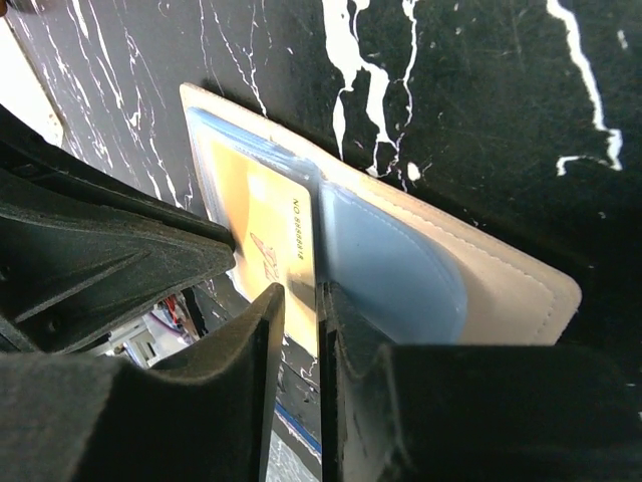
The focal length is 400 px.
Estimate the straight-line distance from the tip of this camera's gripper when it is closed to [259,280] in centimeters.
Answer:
3.3

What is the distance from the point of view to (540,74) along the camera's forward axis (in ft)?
0.225

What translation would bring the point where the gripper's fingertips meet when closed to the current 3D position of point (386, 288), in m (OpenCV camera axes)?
(0.028, -0.004, -0.031)

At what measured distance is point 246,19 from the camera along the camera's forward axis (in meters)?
0.121

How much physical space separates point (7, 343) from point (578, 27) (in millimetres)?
184

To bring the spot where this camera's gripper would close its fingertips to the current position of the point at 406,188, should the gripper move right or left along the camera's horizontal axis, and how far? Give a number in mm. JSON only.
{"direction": "right", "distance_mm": 30}

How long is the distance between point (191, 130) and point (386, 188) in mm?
97

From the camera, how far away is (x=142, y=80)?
205 millimetres

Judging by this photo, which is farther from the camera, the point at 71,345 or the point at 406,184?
the point at 71,345

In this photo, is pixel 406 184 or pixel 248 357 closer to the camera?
pixel 248 357

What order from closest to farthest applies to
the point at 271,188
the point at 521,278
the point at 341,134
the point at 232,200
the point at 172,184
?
the point at 521,278 → the point at 341,134 → the point at 271,188 → the point at 232,200 → the point at 172,184

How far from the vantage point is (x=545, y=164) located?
7.5cm

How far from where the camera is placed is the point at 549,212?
7.8 cm

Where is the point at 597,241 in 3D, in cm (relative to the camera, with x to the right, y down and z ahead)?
(5.2, -0.1, 7.4)

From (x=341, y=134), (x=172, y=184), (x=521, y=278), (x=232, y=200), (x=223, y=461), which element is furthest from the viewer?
(x=172, y=184)

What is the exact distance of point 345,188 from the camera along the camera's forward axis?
0.116 m

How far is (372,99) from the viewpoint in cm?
9.9

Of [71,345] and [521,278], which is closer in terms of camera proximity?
[521,278]

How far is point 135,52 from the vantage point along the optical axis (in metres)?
0.196

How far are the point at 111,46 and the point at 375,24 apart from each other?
19.1 cm

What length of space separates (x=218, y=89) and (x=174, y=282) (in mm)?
80

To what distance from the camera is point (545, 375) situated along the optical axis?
3.3 centimetres

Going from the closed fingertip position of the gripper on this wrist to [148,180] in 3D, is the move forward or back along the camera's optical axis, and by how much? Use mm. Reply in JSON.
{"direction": "forward", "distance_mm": 131}

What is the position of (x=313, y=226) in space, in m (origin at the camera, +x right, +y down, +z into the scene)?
(-0.003, -0.006, 0.129)

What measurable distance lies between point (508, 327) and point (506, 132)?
4.6cm

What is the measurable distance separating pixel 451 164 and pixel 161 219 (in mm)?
117

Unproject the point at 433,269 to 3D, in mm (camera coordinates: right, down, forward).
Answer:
(29, 6, 102)
